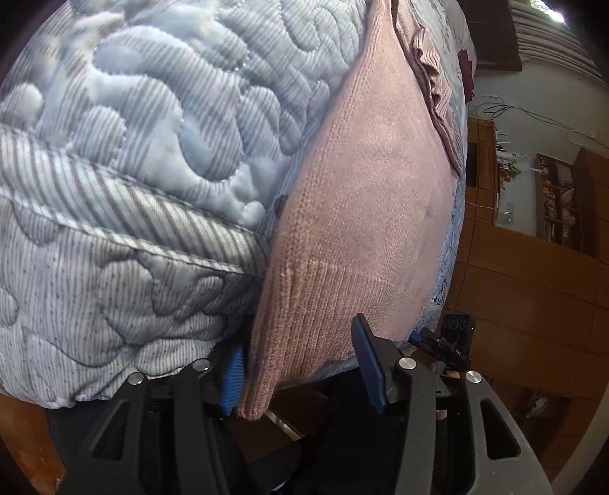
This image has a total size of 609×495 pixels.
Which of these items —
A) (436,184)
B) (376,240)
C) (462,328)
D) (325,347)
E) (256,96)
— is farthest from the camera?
(462,328)

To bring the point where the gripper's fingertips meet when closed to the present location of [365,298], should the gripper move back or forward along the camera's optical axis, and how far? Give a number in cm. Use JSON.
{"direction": "forward", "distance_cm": 4.8}

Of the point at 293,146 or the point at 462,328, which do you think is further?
the point at 462,328

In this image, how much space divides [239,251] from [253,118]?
1.94 inches

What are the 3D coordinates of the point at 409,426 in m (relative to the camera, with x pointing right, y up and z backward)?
(0.027, -0.044, -0.045)

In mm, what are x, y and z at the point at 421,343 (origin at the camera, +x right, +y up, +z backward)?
(233, -171, -405)

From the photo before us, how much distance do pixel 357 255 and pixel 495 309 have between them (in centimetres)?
177.7

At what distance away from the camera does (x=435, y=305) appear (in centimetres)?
58.0

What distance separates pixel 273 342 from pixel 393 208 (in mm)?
153

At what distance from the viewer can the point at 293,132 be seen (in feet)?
0.28

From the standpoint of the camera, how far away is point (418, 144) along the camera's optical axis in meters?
0.23

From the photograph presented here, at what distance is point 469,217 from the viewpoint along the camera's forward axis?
1.53 meters

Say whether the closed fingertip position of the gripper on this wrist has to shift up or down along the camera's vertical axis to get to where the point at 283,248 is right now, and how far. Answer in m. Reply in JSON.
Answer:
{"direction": "up", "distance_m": 0.038}

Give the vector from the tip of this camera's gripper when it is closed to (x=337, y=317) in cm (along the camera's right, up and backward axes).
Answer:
(2.1, -0.4, -1.6)

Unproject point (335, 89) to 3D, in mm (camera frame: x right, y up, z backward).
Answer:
(15, 86, -95)

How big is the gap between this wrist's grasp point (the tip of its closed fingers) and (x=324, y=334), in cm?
1.7

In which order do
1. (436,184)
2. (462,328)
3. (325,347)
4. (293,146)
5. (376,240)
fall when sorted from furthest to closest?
(462,328)
(436,184)
(376,240)
(325,347)
(293,146)

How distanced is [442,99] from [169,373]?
1.615 ft

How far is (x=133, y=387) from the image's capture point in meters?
0.05

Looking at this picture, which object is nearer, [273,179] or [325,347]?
[273,179]

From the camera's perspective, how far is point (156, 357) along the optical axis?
0.231ft

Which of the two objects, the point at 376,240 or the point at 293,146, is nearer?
the point at 293,146

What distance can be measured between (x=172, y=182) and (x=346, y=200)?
0.320 ft

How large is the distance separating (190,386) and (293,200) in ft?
0.25

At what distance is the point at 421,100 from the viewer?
23.7 centimetres

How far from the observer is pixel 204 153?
6.2 cm

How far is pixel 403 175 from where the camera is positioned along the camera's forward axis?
7.71 inches
